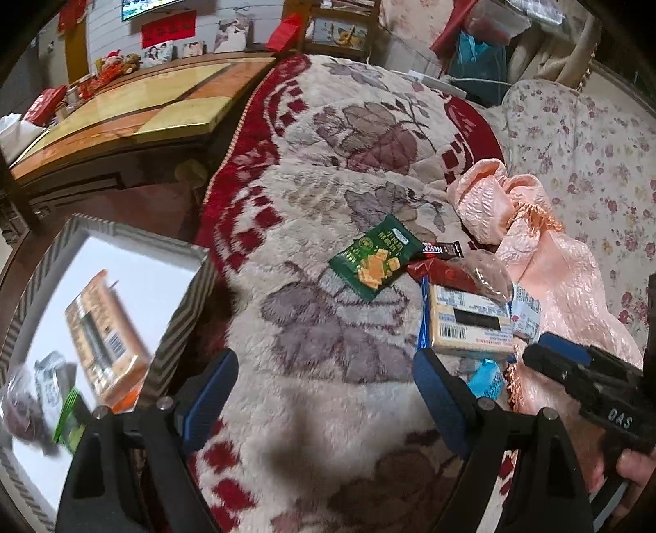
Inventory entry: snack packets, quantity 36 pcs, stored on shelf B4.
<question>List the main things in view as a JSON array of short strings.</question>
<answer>["floral blanket", "green snack packet", "pink shiny fabric", "striped-rim box", "packaged items", "wooden table", "floral cushioned seat or bedding", "black and blue grippers"]</answer>
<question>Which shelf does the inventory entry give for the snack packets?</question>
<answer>Shelf B4</answer>
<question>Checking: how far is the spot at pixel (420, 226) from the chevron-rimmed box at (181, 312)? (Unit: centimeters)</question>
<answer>29 cm</answer>
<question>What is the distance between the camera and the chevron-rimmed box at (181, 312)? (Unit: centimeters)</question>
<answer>15 cm</answer>
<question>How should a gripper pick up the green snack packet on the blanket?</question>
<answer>Gently, by its sealed edge, to avoid crushing the contents.</answer>
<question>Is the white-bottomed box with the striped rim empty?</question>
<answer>No, it holds packets.</answer>
